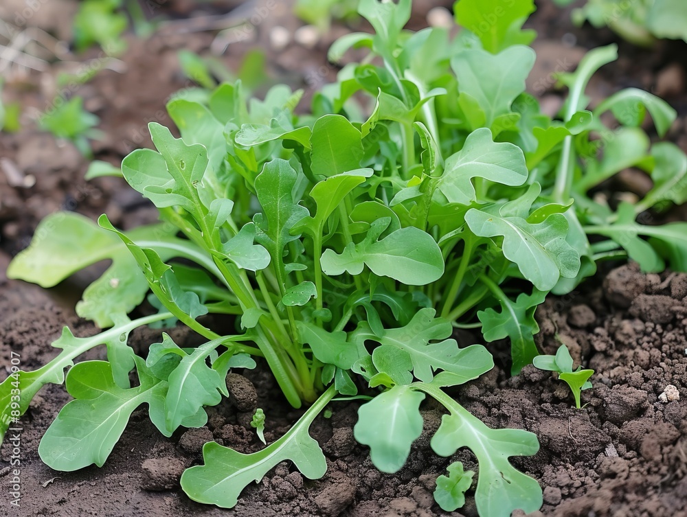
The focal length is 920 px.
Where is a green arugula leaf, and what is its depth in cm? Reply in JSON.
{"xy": [255, 465], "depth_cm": 41.5}
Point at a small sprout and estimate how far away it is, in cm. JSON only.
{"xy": [565, 371], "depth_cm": 42.2}
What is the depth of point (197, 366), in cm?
41.3
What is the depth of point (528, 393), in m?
0.438
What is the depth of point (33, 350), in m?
0.486
